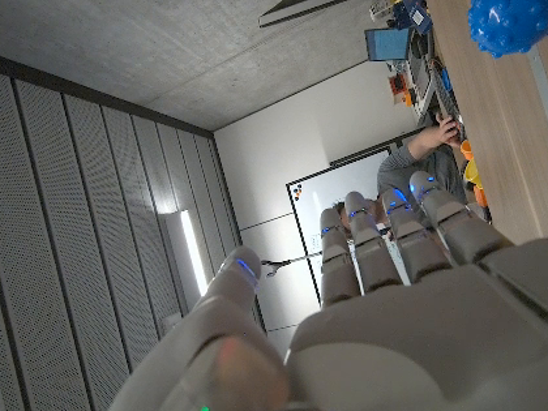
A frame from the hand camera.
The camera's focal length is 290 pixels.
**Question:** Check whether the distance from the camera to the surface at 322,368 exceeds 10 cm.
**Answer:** No

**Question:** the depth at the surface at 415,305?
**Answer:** Estimated at 5.9 cm.

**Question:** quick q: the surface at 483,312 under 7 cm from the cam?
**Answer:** Yes

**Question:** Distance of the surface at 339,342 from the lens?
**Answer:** The depth is 6.0 cm.

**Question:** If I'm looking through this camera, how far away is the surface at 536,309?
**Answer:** Around 5.0 cm.

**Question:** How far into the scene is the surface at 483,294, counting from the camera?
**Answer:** The depth is 5.5 cm.

